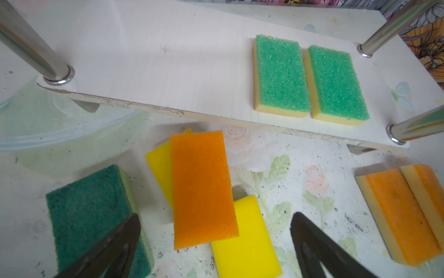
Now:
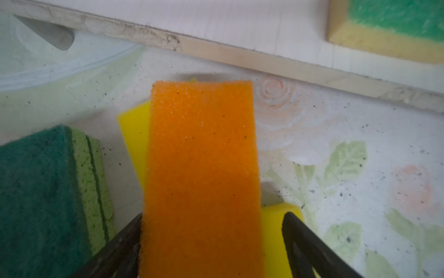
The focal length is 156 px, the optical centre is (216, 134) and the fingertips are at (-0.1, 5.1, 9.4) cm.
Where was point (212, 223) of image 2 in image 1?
[209, 205]
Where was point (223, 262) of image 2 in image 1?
[217, 223]
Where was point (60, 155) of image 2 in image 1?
[116, 182]
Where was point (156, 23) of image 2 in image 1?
[171, 105]
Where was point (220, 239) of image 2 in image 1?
[215, 212]
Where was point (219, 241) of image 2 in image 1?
[214, 213]
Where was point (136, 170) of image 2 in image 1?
[159, 186]
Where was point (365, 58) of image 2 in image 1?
[271, 116]
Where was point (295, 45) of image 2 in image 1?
[240, 113]
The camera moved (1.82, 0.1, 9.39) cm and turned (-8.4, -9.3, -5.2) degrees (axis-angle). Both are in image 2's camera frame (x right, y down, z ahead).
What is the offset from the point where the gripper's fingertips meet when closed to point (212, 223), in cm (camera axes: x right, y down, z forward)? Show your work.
Match in image 1: (209, 205)
Lens distortion: small
With the camera's turn undone = (209, 205) rotated by (8.4, 9.3, 5.2) degrees = (229, 179)
Shift in y = 179 - 223 = -44 px
Pixels from centre = 179 - 134 = 45 px
Depth = (focal length * move down - pixels from centre * move ahead) / shift = (156 * 0.1 - 45 * 9.39) / (-44) = (15.6 - 422.55) / (-44) = -406.95 / (-44) = 9.2 cm
Right of the camera: about -0.3 cm
Down from the camera: about 4.9 cm
Offset = (right, down, depth) - fingertips = (-0.3, 4.9, 9.2) - (-0.1, 5.1, 9.4) = (-0.2, -0.2, -0.2) cm
Between the fingers? yes
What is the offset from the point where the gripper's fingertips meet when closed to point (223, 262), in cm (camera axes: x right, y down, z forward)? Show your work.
Match in image 1: (217, 223)
Lens distortion: small
With the camera's turn undone = (217, 223) rotated by (8.4, 9.3, 5.2) degrees = (235, 196)
Shift in y = 196 - 262 = -66 px
Pixels from centre = 196 - 134 = 62 px
Depth = (focal length * move down - pixels from centre * move ahead) / shift = (156 * 0.1 - 62 * 9.39) / (-66) = (15.6 - 582.18) / (-66) = -566.58 / (-66) = 8.6 cm
Right of the camera: about 0.4 cm
Down from the camera: about 6.6 cm
Offset = (right, down, depth) - fingertips = (0.4, 6.6, 8.6) - (-0.1, 5.1, 9.4) = (0.5, 1.5, -0.8) cm
Between the fingers? yes
